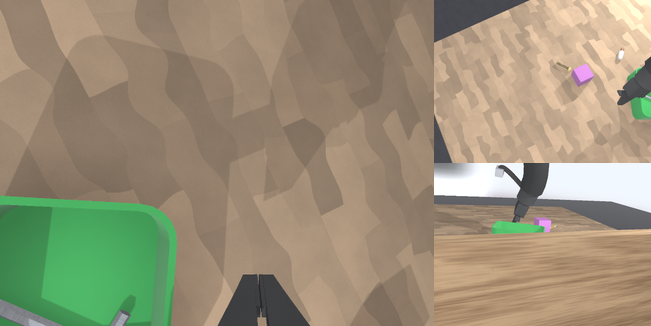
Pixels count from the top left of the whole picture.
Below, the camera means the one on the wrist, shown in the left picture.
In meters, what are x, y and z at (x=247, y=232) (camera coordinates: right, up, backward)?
(0.023, -0.051, -0.208)

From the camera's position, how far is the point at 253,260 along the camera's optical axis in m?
0.206

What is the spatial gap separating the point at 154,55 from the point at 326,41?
151 mm

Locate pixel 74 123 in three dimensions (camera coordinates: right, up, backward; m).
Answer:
(-0.087, 0.024, -0.188)

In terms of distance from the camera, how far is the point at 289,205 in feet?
0.724

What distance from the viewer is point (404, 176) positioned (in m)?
0.259

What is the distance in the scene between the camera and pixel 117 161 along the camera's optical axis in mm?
191

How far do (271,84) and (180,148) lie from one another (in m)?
0.091

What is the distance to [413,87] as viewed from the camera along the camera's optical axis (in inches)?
10.95

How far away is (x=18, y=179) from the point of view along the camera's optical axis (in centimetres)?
17.5

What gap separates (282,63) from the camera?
237mm

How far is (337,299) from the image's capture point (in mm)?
221

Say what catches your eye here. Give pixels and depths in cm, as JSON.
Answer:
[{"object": "bin", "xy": [64, 289], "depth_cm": 17.0}]

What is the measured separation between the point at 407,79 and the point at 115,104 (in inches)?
10.70

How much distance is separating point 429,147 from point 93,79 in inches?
11.98
